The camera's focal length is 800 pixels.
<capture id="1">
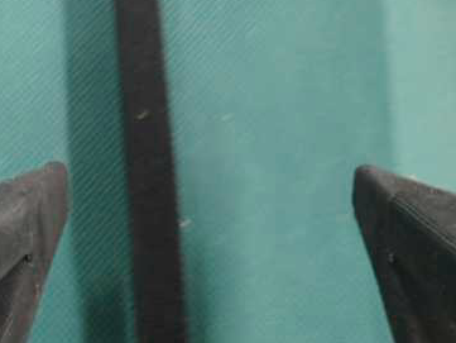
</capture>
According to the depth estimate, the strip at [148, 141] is 17.8 cm from the camera.
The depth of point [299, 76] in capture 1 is 19.6 cm.
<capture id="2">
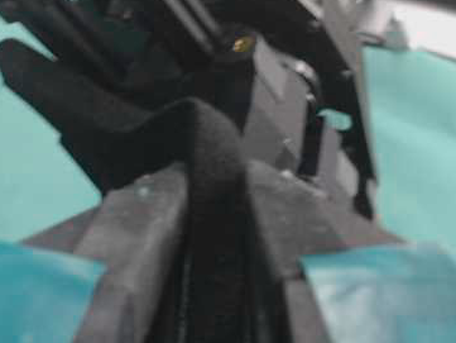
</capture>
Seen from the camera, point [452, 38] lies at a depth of 73.9 cm.
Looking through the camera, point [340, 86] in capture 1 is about 19.7 cm away.
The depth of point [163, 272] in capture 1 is 17.3 cm.
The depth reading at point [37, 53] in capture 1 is 19.0 cm.
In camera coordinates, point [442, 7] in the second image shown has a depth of 78.0 cm.
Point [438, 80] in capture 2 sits 66.1 cm from the camera.
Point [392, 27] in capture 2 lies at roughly 67.2 cm from the camera.
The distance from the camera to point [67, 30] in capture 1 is 19.2 cm.
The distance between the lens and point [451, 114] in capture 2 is 63.5 cm.
